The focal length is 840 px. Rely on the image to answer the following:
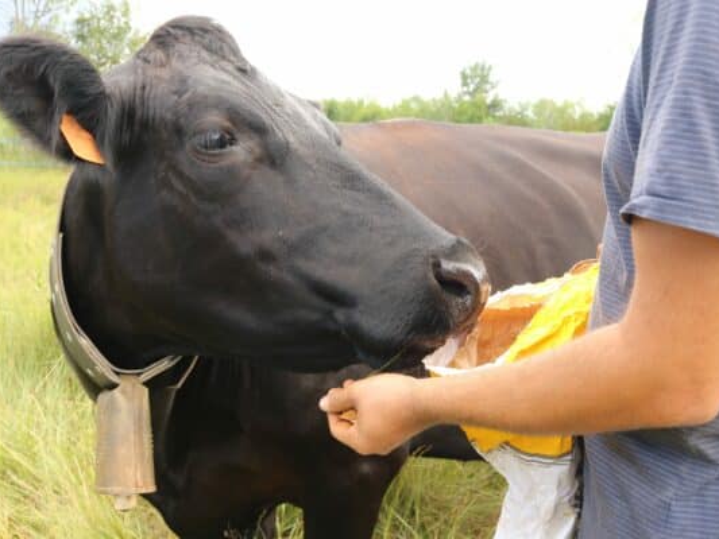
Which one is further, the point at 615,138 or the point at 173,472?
the point at 173,472

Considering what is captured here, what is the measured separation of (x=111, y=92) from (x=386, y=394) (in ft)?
3.28

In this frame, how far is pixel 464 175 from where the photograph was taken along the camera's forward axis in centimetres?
309

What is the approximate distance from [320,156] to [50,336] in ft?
10.6

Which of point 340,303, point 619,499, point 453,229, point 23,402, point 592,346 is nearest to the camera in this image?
point 592,346

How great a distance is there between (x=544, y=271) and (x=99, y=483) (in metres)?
1.72

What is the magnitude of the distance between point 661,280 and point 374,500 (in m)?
1.58

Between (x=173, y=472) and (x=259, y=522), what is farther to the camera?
(x=259, y=522)

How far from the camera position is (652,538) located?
1230 millimetres

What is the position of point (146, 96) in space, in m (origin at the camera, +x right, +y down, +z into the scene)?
(-0.47, -0.38, 1.84)

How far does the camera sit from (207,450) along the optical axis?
230 cm

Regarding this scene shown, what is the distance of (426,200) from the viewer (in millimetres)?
2834

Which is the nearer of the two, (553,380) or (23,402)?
(553,380)

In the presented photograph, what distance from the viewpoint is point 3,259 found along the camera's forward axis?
6718mm

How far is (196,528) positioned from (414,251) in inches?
51.6

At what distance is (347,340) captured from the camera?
1.72 metres

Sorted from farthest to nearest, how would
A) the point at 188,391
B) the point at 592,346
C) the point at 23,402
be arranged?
the point at 23,402
the point at 188,391
the point at 592,346

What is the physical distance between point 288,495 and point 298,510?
82 centimetres

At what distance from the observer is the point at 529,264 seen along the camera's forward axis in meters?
3.04

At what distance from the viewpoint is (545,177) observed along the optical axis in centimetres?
336

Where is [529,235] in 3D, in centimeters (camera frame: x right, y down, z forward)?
(62, -13, 309)

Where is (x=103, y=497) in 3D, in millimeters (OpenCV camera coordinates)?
(-899, 802, 2949)

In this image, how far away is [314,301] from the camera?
67.8 inches
